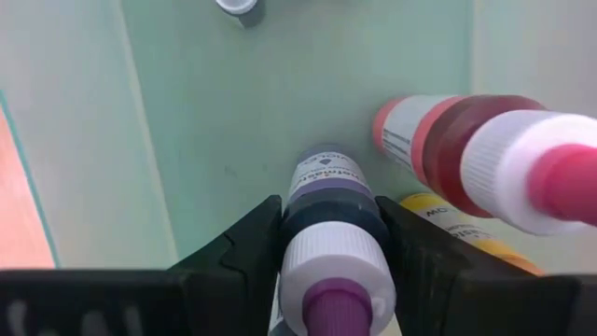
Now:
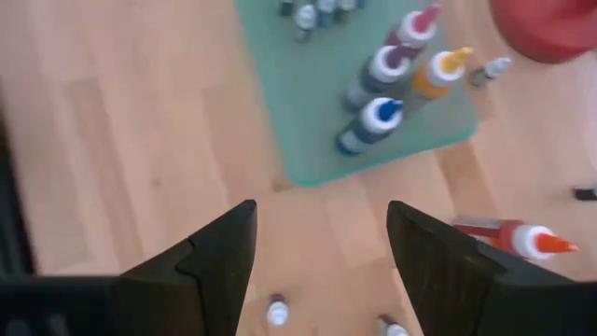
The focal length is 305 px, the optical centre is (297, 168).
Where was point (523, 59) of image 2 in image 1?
out of view
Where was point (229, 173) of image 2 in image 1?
hidden
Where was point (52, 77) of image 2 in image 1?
out of view
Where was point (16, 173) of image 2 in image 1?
out of view
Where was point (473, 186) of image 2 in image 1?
out of view
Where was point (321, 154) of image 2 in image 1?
hidden
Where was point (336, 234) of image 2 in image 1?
out of view
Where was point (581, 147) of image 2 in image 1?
out of view
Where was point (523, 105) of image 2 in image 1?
out of view
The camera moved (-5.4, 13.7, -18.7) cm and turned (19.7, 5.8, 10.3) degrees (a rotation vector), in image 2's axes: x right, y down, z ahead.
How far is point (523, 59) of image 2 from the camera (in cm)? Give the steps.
Match in image 1: out of view, so can't triangulate
Estimated depth ~ 37.0 cm
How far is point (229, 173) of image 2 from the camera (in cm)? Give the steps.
Match in image 1: hidden, so can't triangulate
Estimated depth ~ 31.7 cm
